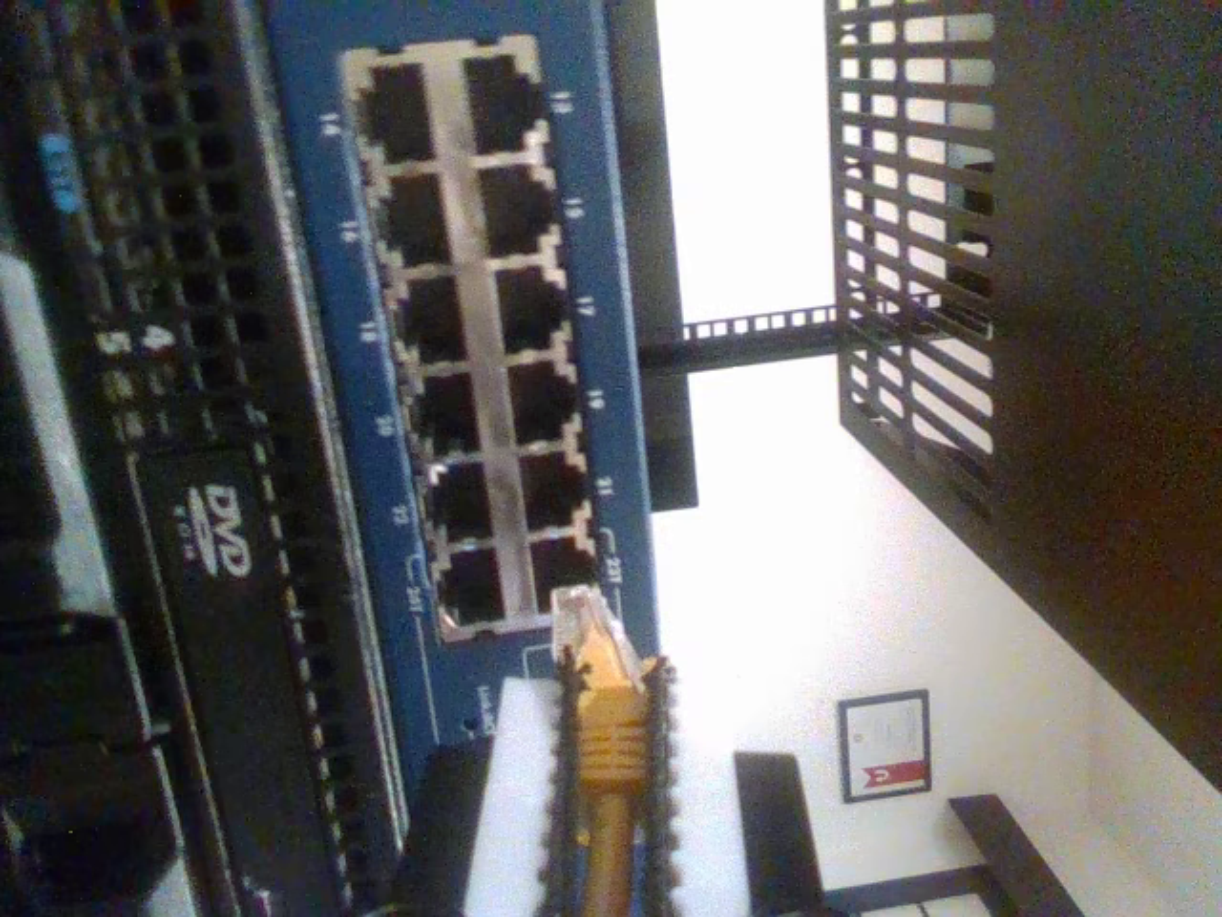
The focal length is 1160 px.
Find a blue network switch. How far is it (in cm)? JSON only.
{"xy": [451, 134], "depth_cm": 15.7}
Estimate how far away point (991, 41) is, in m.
0.386
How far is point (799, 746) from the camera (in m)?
2.676
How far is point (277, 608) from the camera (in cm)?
16.3
